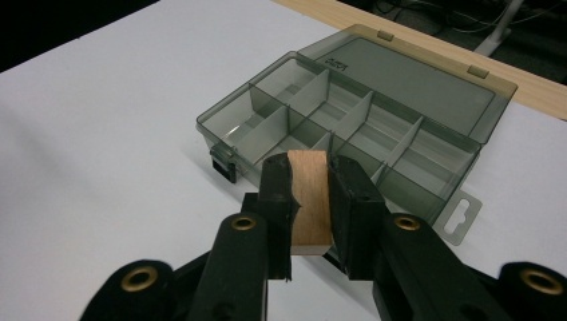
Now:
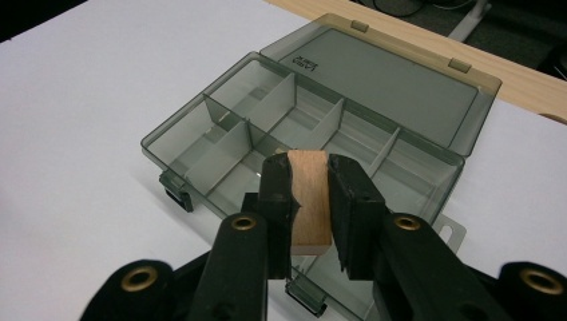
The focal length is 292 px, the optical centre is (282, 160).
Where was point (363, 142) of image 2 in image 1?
[387, 133]
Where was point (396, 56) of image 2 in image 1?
[419, 62]
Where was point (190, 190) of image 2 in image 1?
[238, 160]
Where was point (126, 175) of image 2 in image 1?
[177, 151]
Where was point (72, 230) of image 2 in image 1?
[131, 193]
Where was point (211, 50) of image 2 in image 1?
[252, 51]
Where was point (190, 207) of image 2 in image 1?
[234, 179]
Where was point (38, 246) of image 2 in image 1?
[102, 204]
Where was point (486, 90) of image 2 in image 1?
[502, 93]
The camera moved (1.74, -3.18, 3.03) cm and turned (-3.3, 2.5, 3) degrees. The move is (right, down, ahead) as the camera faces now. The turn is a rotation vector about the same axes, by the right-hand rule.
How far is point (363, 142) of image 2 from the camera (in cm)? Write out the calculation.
In image 1: (387, 133)
Lens distortion: small
With the camera's turn undone = (387, 133) rotated by (3.3, -2.5, -3) degrees = (372, 111)
Disparity in y = 111 - 142 = -31 px
Pixels from centre = 111 - 160 = -49 px
Depth = (focal length * move down - pixels from centre * move ahead) / disparity = (292 * (-3.18) - (-49) * 3.03) / (-31) = (-928.56 - (-148.47)) / (-31) = -780.09 / (-31) = 25.2 cm
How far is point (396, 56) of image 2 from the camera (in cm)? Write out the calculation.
In image 1: (419, 62)
Lens distortion: small
With the camera's turn undone = (419, 62) rotated by (3.3, -2.5, -3) degrees = (401, 38)
Disparity in y = 38 - 56 = -18 px
Pixels from centre = 38 - 160 = -122 px
Depth = (focal length * move down - pixels from centre * move ahead) / disparity = (292 * (-3.18) - (-122) * 3.03) / (-18) = (-928.56 - (-369.66)) / (-18) = -558.9 / (-18) = 31.0 cm
